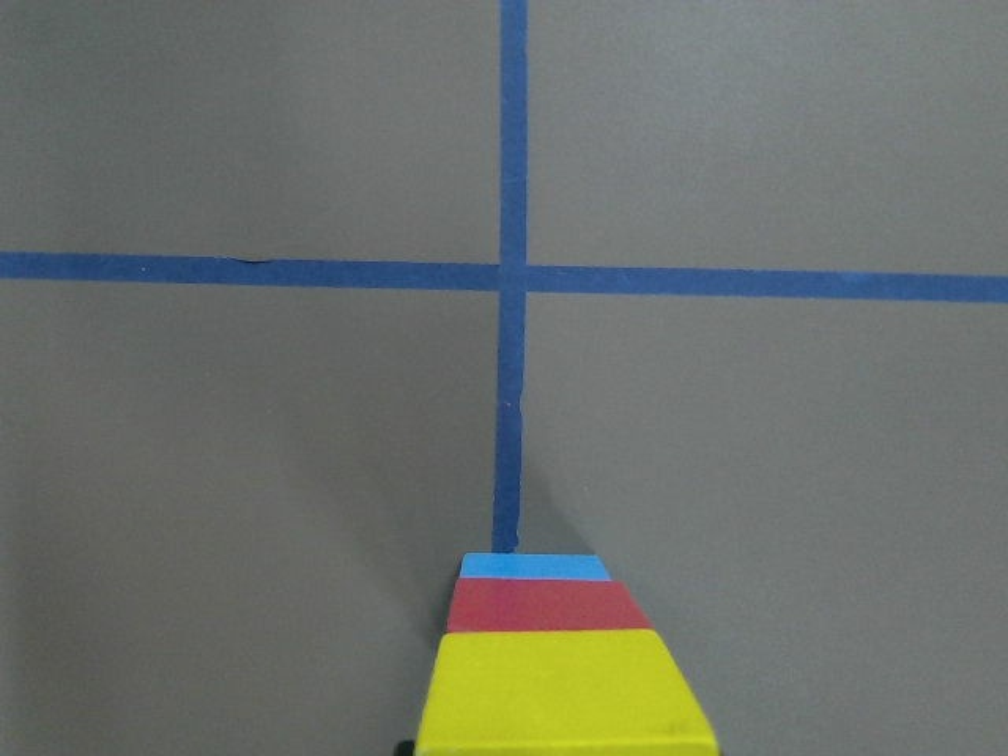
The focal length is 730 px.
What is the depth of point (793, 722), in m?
0.273
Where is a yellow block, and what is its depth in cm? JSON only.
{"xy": [583, 692], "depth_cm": 15.0}
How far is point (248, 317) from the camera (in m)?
0.271
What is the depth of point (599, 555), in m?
0.272
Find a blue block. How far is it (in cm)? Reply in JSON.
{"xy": [478, 566], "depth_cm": 25.3}
